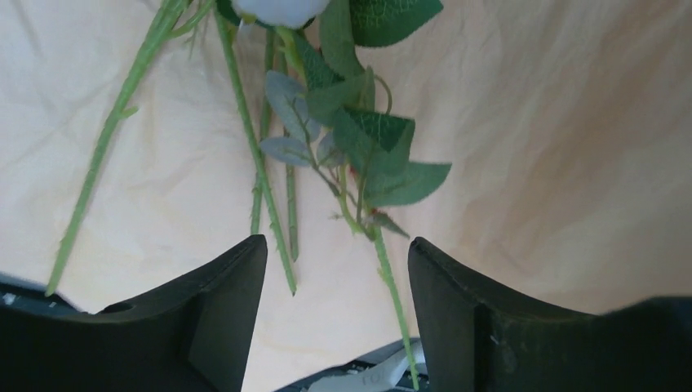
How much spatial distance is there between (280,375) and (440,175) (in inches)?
10.00

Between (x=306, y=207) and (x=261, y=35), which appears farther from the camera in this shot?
(x=306, y=207)

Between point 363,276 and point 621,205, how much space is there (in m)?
0.194

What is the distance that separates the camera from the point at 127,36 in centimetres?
17.7

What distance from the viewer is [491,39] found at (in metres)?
0.191

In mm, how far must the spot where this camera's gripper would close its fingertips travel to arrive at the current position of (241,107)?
101

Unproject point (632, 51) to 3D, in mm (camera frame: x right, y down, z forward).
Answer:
(162, -83, 195)

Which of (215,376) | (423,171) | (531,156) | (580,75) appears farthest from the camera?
(531,156)

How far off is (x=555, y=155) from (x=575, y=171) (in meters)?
0.021

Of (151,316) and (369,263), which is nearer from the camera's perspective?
(151,316)

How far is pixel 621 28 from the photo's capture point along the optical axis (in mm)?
188

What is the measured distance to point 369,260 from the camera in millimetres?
259

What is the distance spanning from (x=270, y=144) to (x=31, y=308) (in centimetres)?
23.9

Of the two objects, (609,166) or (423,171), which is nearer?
(423,171)

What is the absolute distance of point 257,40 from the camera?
0.600 feet

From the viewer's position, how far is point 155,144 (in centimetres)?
20.8

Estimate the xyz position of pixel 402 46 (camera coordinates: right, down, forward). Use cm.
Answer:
(3.3, -8.4, 19.1)

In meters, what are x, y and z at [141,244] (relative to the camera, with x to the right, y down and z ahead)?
(-0.139, 0.031, 0.243)

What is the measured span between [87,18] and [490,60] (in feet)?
0.686

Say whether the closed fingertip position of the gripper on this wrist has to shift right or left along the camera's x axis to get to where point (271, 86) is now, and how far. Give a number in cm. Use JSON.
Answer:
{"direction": "left", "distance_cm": 2.9}

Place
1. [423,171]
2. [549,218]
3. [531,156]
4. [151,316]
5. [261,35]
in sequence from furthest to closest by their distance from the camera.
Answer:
[549,218], [531,156], [261,35], [423,171], [151,316]

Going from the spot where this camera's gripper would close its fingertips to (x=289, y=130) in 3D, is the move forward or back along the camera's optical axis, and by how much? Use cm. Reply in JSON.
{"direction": "forward", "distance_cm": 3.1}

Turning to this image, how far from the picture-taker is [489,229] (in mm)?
257

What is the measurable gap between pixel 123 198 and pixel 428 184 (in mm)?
189

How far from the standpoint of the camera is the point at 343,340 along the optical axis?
305mm

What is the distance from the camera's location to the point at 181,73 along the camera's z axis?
0.620 ft

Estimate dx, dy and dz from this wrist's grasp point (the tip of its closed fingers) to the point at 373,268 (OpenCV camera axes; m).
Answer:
(0.026, 0.032, 0.113)
